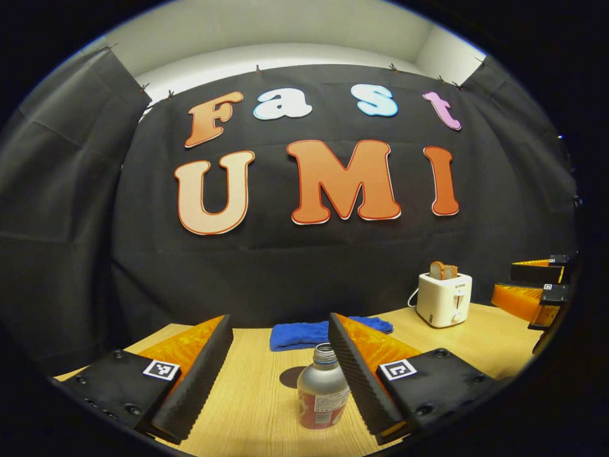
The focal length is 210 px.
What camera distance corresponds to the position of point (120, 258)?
0.533 meters

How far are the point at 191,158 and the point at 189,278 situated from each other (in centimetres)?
50.2

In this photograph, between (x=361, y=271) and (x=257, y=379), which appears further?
(x=361, y=271)

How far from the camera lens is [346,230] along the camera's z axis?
604 millimetres

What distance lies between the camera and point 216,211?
0.594 meters

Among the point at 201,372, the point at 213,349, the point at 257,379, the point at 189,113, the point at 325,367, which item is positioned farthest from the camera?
the point at 189,113

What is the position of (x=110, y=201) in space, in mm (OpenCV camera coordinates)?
(-784, -134, 539)

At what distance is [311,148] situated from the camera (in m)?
0.620

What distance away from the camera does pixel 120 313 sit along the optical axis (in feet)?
1.604

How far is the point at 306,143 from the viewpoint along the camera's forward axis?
624mm

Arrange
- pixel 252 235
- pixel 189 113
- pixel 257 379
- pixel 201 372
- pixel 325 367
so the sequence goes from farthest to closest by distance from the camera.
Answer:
pixel 189 113, pixel 252 235, pixel 257 379, pixel 325 367, pixel 201 372

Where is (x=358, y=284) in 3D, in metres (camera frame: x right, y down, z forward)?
(0.176, 0.199, 0.613)

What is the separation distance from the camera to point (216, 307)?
0.562 meters

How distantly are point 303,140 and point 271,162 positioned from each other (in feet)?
0.466

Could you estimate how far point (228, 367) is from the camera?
330 millimetres

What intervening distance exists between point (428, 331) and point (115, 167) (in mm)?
1358

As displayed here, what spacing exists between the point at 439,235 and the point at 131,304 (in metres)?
1.194

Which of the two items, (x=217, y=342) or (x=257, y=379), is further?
(x=257, y=379)

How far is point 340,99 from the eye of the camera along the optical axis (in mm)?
672

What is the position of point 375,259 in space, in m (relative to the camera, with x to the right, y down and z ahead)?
(0.231, 0.109, 0.616)

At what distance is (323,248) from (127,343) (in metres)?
0.919

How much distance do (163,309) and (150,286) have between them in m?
0.107

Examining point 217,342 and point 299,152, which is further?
point 299,152
